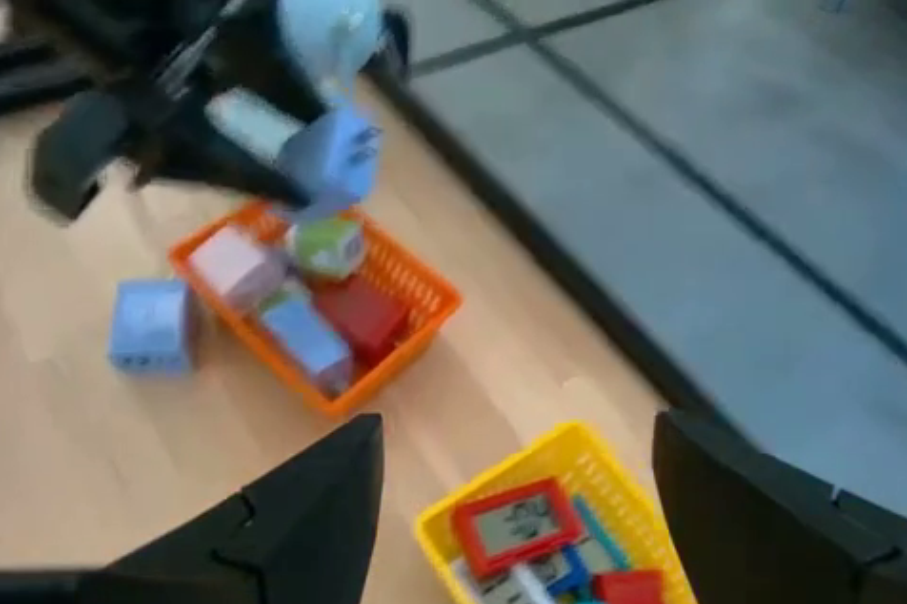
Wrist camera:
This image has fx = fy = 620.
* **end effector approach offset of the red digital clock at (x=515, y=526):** 16.7 centimeters
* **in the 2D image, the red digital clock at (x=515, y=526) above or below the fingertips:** below
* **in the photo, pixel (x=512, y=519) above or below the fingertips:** below
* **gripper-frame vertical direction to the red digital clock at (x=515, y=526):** down
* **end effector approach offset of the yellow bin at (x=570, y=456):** 21.4 centimeters
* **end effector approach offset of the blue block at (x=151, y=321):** 26.6 centimeters
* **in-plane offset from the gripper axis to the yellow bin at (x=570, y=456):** right 4.8 centimeters and down 13.5 centimeters
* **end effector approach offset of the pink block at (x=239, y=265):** 27.0 centimeters
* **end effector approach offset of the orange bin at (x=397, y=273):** 30.5 centimeters
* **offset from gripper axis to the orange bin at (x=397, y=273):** left 5.8 centimeters and down 5.1 centimeters
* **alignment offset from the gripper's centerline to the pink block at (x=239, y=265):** left 15.0 centimeters and down 3.6 centimeters
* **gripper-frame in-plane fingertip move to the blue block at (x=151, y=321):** left 20.8 centimeters and down 7.0 centimeters
